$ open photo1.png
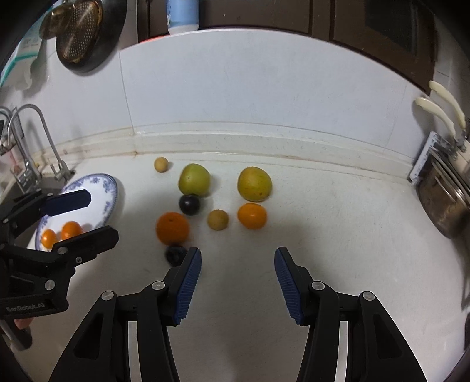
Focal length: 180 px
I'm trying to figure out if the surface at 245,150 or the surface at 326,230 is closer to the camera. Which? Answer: the surface at 326,230
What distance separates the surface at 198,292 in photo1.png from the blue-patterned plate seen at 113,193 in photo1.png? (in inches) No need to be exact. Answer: 9in
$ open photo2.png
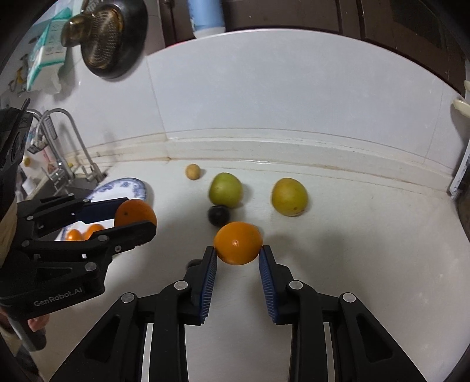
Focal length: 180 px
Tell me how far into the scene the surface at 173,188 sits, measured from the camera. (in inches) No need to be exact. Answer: 12in
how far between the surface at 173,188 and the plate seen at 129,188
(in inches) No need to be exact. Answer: 4in
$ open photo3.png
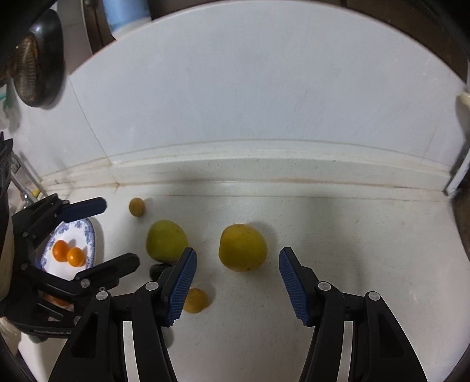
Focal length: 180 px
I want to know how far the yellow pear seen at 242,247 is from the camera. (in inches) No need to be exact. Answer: 6in
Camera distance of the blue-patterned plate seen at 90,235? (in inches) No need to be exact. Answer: 9in
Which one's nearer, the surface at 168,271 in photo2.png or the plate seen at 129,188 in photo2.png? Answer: the surface at 168,271 in photo2.png
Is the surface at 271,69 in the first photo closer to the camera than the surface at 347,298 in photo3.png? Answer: no
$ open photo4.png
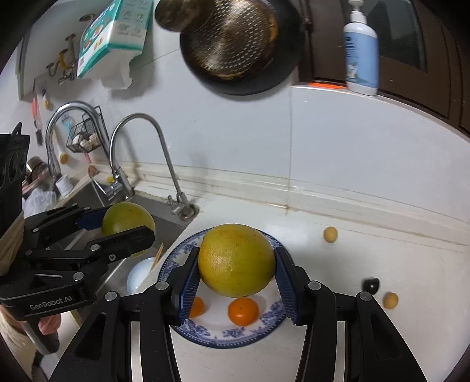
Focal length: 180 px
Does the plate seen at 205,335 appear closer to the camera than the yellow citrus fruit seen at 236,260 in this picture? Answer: no
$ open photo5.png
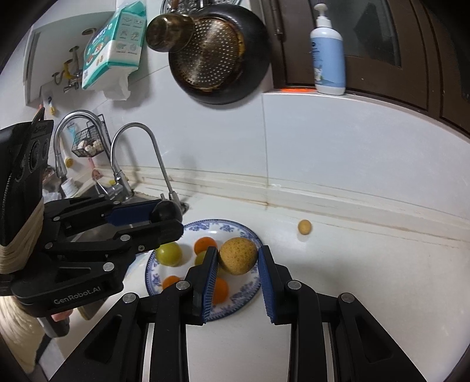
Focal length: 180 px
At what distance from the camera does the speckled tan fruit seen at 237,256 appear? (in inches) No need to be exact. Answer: 4in
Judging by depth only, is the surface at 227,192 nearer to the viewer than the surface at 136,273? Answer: no
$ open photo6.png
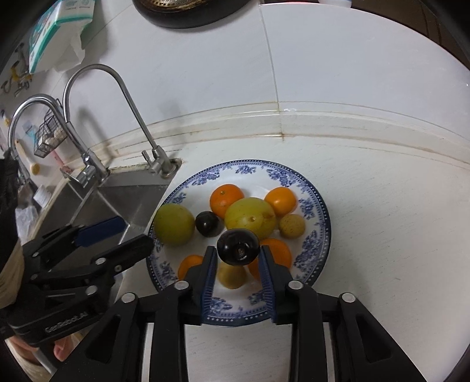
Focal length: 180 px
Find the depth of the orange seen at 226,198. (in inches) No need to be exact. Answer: 8in
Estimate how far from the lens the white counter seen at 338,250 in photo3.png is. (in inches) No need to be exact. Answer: 7in
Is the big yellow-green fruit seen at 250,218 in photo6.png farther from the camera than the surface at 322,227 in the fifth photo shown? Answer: no
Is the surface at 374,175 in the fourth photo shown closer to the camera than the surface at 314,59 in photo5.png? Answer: no
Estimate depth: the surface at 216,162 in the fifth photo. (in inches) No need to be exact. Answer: 17in
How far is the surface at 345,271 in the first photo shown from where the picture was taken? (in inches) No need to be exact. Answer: 7in
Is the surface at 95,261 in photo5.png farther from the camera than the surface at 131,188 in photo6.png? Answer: no
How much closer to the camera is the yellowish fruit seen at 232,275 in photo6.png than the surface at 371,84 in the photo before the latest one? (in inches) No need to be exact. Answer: 3in
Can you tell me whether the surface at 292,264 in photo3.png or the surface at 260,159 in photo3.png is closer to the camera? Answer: the surface at 292,264 in photo3.png
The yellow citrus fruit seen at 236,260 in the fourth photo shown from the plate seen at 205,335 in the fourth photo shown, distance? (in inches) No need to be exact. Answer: 7in
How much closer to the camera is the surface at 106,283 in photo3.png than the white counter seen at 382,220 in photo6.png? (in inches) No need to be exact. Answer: 3in
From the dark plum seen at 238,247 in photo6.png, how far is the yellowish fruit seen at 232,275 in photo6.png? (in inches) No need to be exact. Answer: 2in
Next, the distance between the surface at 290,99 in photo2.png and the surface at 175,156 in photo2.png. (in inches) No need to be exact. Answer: 11in
